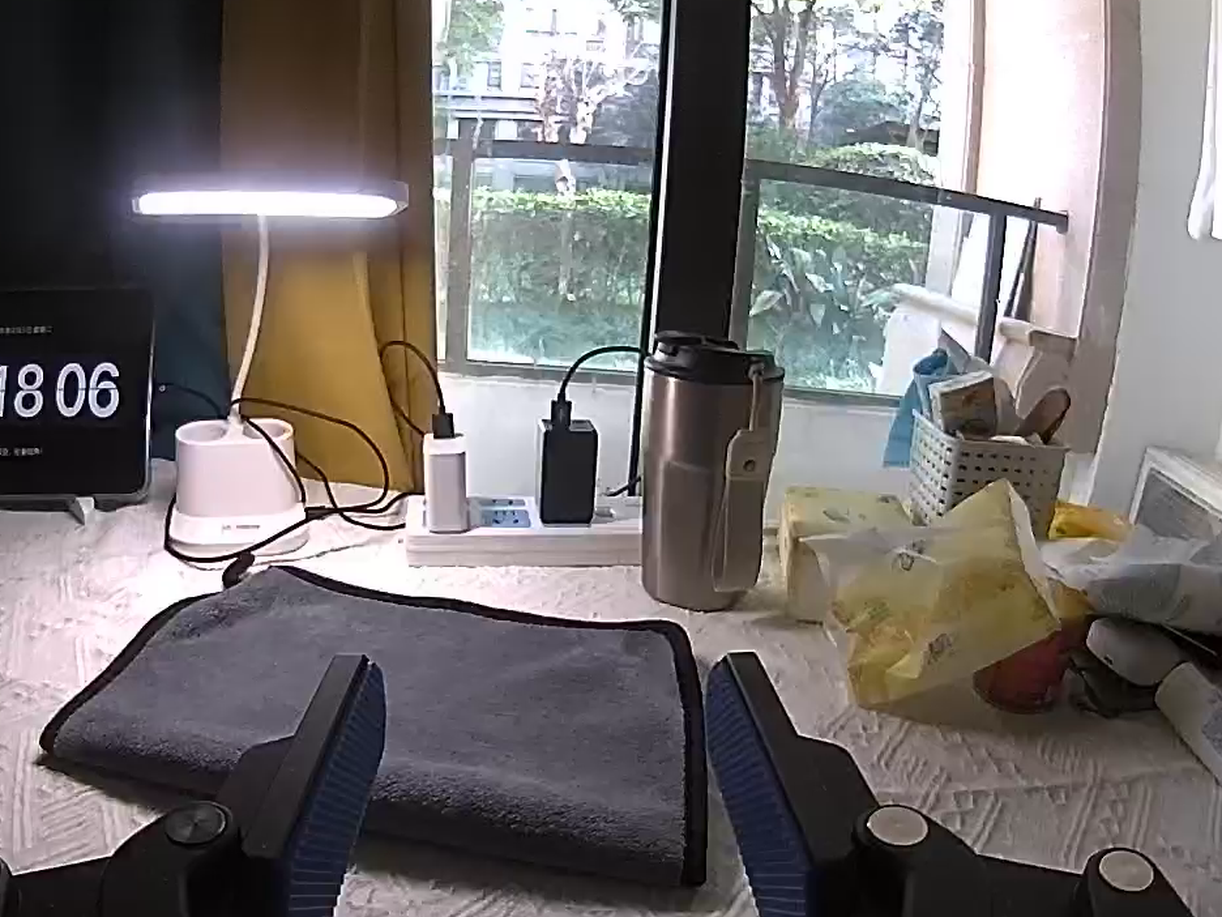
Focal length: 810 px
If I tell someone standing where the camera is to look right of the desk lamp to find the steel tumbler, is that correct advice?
yes
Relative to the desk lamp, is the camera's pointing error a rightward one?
yes
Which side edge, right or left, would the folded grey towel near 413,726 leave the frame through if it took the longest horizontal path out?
right
